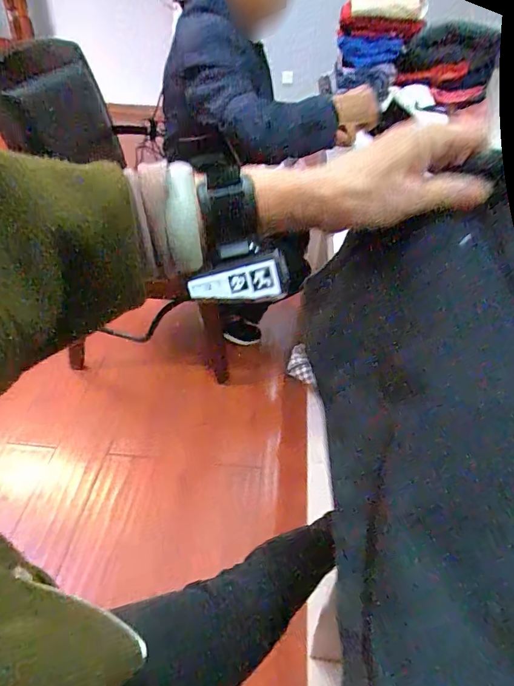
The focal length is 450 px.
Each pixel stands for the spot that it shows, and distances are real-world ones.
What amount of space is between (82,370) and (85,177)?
1.295 m

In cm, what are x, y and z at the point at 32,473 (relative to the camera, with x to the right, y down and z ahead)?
(-63.9, 37.1, 128.5)

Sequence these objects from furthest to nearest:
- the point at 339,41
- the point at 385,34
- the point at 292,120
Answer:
1. the point at 339,41
2. the point at 385,34
3. the point at 292,120

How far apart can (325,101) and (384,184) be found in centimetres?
82.5

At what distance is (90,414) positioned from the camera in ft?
4.777

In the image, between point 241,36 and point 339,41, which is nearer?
point 241,36

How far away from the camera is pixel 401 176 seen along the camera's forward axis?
0.283m

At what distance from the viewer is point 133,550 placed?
1252mm

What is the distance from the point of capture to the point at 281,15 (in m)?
1.057

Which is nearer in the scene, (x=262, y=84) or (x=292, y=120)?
(x=292, y=120)

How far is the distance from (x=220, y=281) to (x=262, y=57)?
105.6cm

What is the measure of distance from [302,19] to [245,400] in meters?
1.061

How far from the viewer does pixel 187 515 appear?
1.312m

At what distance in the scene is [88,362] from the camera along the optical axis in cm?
146.7

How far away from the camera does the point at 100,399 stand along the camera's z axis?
4.815 ft

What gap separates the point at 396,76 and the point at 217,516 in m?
1.379

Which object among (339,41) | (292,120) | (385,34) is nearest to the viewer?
(292,120)

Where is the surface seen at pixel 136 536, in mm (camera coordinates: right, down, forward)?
(-338, 544, 1269)

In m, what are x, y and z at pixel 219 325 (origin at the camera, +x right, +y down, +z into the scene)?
(-0.127, -0.060, 1.520)

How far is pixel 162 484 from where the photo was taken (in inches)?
53.96

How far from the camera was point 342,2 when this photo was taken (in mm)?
1321

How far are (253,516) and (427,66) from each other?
4.532ft

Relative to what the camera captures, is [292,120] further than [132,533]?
No
